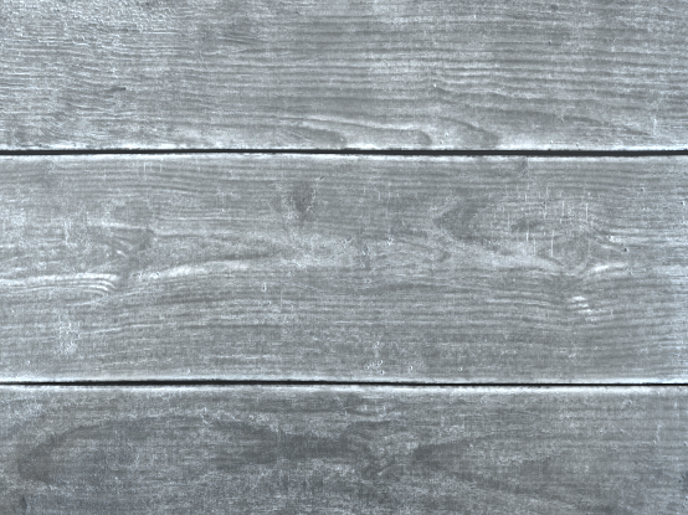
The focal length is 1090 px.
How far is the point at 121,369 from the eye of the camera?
2.79 feet

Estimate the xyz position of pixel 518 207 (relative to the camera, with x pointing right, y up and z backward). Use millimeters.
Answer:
(133, 38, -836)

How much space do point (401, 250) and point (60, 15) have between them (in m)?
0.32

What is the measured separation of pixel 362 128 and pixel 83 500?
1.13 ft

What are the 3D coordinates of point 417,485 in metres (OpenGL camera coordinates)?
(0.05, -0.17, -0.85)

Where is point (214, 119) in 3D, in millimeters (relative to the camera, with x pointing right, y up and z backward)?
(-100, 105, -837)

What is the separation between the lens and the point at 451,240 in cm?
84

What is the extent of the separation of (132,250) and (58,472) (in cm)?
17

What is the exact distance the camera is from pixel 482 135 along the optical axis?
0.83 metres

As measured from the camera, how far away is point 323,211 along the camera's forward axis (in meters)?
0.84

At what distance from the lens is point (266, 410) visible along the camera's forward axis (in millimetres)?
848

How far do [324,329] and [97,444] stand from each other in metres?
0.19

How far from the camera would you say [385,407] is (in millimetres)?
846

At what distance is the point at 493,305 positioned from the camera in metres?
0.84

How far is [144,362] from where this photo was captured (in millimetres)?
848

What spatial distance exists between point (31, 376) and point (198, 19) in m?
0.30

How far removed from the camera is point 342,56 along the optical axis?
0.83 meters

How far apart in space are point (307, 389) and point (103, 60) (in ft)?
0.97
